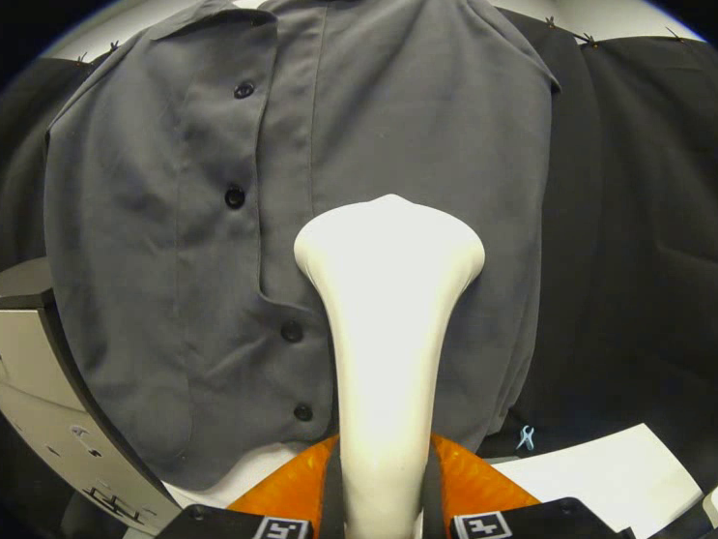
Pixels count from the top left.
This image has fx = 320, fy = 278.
Query: Camera-to-spot at pixel [426, 128] range (millimeters)?
Result: 204 mm
Query: Need to know if the garment steamer is further from the camera than the spot at pixel [306, 213]. Write 1 for yes and 0 for no. Answer "n/a" if you can't see it.
Result: 0
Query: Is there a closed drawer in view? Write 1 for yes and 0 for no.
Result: 0
Query: Give a pixel on the grey shirt, and its distance along the optical axis in millimeters. Answer "n/a" if you can't see it.
Result: [394, 119], 207 mm
Query: Would you say the spot at pixel [564, 363] sits under 2000 mm away from the camera? Write 1 for yes and 0 for no.
Result: 1
